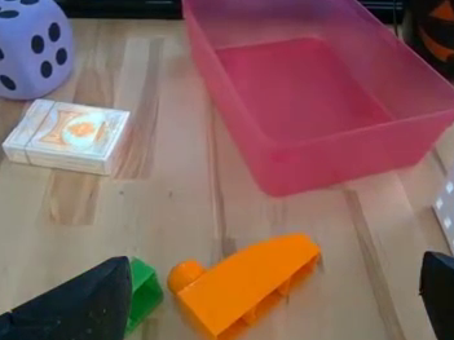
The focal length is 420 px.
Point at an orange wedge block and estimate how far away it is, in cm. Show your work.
Location: (246, 285)
Opposite edges: (187, 319), (281, 237)
Span in pixels = √((281 − 187)² + (319 − 237)²) = 125 px
Physical span ≈ 8.4 cm
Depth = focal length × physical span / span in pixels = 420 × 8.4 / 125 = 28.2 cm
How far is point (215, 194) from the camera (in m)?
0.36
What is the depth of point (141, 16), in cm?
53.7
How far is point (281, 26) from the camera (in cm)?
50.9
